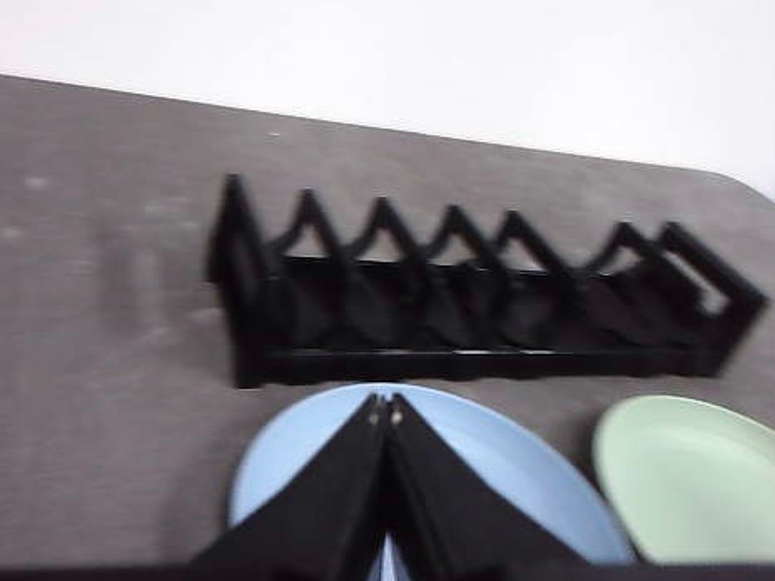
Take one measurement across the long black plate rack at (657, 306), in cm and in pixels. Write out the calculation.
Physical size ≈ 40.7 cm
Edges: (210, 278), (743, 335)
Apparent size = √((743 - 210)² + (335 - 278)²) = 536 px
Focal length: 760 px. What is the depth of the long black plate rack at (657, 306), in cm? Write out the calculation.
Distance from the camera = focal length × physical size / apparent size = 760 × 40.7 / 536 = 57.7 cm
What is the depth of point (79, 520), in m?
0.33
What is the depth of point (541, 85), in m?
0.93
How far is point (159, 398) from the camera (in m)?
0.41
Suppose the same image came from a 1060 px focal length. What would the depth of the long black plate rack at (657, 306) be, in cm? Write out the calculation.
Distance from the camera = focal length × physical size / apparent size = 1060 × 40.7 / 536 = 80.5 cm
